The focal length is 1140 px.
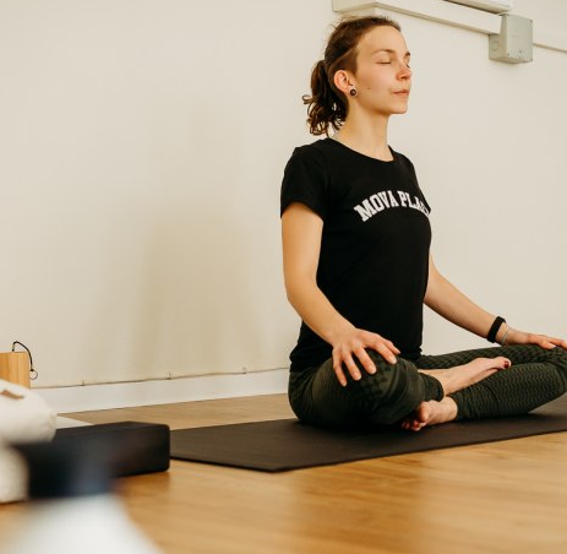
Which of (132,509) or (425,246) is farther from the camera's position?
(425,246)

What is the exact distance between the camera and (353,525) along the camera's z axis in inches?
61.1

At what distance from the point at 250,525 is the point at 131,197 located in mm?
2113

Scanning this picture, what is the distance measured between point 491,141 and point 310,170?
230 centimetres

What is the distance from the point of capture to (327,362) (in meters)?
2.56

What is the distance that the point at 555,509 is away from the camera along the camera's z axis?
167 centimetres

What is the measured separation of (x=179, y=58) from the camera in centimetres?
371

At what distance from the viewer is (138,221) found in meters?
3.57

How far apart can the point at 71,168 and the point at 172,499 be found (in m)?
1.79

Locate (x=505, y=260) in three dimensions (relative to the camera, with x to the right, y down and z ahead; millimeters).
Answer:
(946, -71, 4837)

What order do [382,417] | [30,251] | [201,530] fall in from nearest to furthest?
[201,530]
[382,417]
[30,251]

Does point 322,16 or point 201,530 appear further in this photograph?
point 322,16

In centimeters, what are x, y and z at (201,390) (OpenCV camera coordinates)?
(-27, 37, 375)

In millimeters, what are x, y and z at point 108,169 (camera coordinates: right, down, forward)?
(-531, -325, 3492)

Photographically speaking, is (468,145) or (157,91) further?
(468,145)

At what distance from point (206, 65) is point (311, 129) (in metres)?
0.95

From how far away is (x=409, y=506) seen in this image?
5.54ft

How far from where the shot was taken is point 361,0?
4161 millimetres

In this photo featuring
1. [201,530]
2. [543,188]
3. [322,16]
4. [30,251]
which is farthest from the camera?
[543,188]

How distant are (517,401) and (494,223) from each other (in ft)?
6.69

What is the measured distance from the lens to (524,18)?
4848mm

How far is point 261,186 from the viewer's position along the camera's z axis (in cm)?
393

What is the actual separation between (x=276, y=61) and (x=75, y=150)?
918 millimetres
